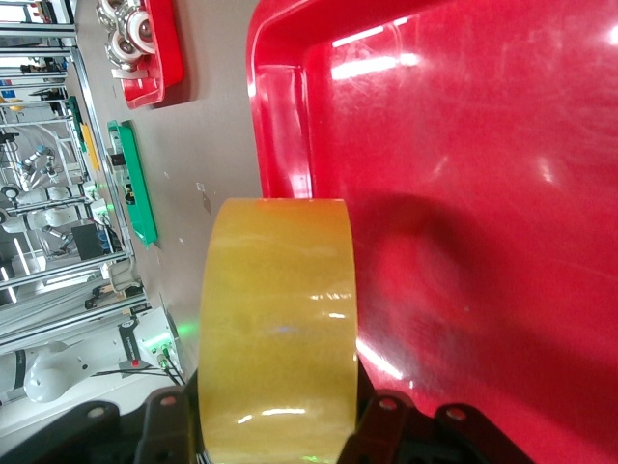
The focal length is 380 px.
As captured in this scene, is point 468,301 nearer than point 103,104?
Yes

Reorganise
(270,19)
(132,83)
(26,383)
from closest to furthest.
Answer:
(270,19)
(132,83)
(26,383)

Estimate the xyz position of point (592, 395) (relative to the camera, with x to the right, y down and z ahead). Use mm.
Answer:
(101, 58, 133)

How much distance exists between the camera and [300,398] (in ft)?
0.35

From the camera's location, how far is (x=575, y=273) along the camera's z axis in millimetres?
127

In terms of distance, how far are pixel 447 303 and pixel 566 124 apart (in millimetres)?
94

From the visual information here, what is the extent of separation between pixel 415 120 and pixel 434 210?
4.2 centimetres

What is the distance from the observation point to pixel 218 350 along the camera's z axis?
108 millimetres

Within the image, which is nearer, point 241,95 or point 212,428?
point 212,428

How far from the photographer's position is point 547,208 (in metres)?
0.13

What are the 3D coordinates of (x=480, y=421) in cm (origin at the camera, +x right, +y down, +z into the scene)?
(4.7, 5.3, 10.4)

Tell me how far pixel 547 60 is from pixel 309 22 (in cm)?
11.5

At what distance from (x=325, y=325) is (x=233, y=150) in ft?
0.97

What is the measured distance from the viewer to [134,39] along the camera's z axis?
1.368ft

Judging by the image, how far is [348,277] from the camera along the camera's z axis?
0.11 meters

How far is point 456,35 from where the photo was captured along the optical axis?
0.14 meters

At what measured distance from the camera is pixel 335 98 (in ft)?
0.70

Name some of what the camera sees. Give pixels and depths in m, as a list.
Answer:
- tape (280,309): 0.109 m
